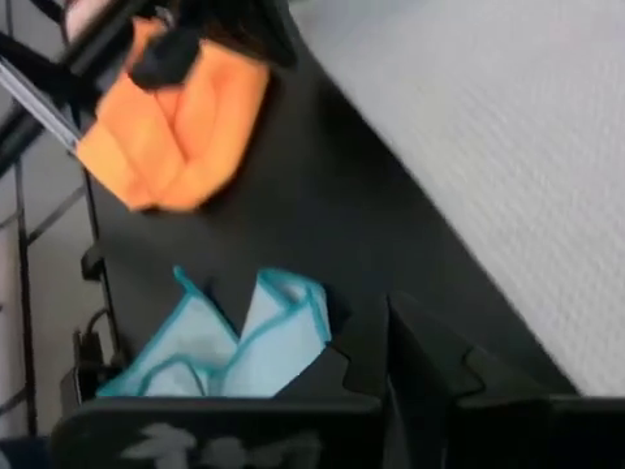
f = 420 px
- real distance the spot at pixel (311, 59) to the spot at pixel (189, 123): 14 cm
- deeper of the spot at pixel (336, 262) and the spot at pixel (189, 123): the spot at pixel (189, 123)
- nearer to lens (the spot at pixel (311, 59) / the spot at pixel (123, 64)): the spot at pixel (311, 59)
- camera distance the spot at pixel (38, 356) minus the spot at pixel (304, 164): 164 cm
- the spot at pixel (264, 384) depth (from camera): 29 cm
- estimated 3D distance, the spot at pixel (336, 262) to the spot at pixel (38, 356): 217 cm
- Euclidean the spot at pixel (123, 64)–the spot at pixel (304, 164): 35 cm
